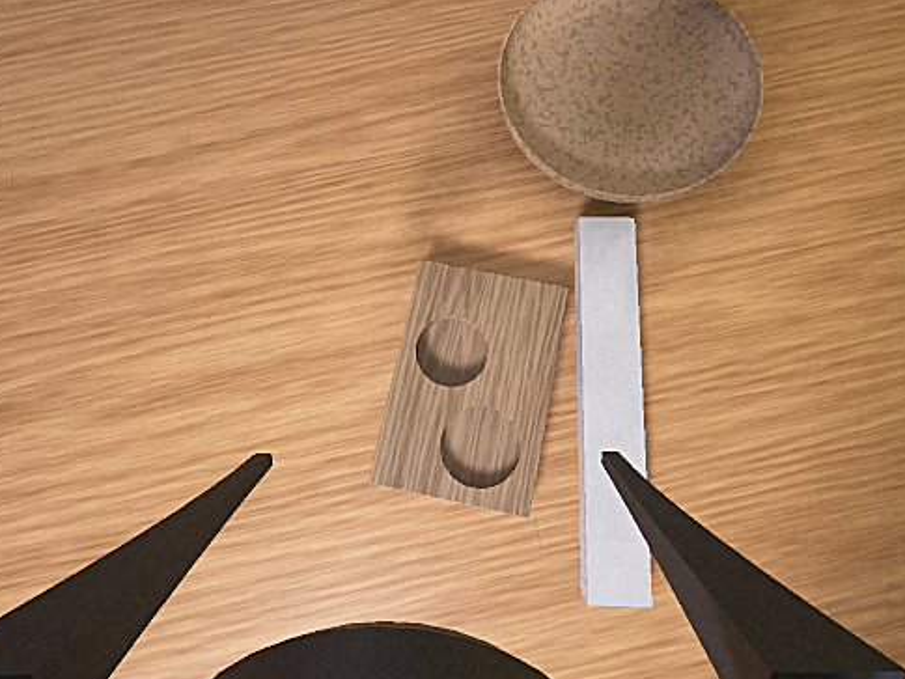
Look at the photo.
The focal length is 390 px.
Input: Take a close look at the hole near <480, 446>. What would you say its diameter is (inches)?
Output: 1.5
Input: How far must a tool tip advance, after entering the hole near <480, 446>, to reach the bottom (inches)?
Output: 0.2
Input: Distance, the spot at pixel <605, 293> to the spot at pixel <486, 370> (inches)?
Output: 2.7
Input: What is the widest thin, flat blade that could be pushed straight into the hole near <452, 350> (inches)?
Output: 1.4
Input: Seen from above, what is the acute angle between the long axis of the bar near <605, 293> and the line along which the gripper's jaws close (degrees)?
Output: 88
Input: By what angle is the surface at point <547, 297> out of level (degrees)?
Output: 0
